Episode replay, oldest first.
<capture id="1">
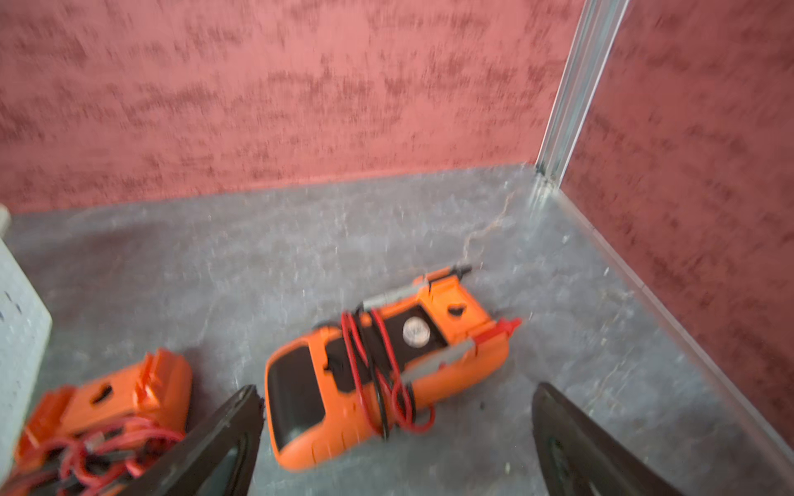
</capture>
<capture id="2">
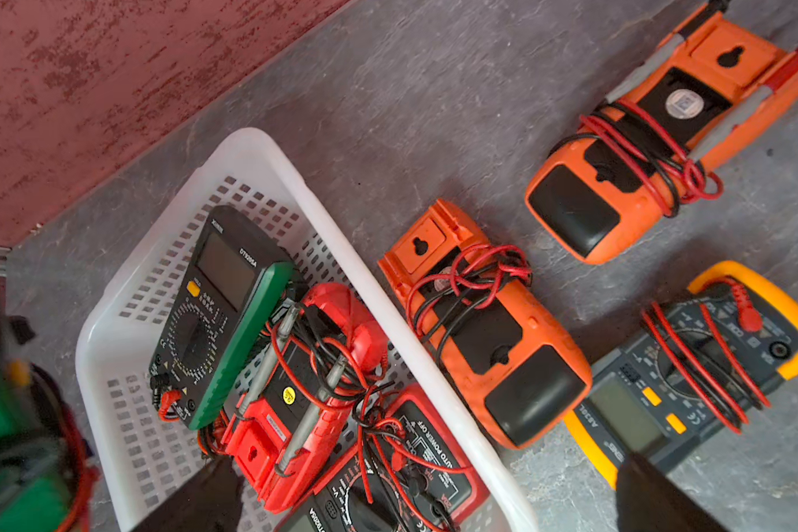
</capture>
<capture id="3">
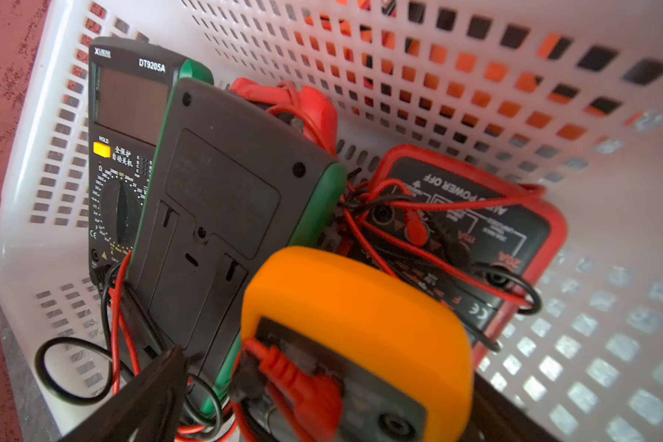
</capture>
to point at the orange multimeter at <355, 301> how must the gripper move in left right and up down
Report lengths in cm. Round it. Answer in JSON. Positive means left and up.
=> {"left_cm": -1, "up_cm": 4}
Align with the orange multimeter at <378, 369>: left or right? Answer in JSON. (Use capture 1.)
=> {"answer": "left"}
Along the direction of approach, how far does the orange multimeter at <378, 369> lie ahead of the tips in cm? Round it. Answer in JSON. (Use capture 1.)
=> {"answer_cm": 7}
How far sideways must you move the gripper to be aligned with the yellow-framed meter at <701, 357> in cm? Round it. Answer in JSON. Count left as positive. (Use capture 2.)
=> {"left_cm": -16}
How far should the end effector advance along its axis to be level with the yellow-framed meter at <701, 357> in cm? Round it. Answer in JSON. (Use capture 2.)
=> {"answer_cm": 11}
